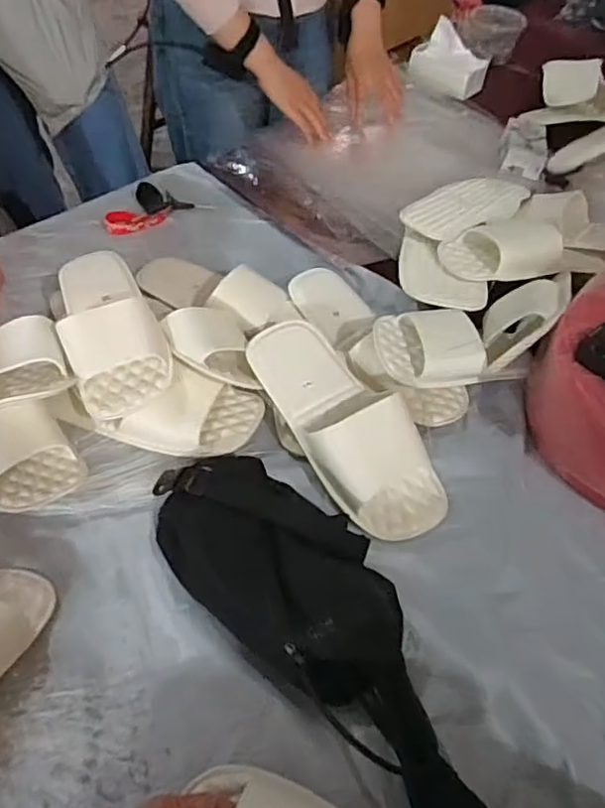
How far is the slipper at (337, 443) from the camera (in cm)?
64.3
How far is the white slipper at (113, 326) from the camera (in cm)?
68.3
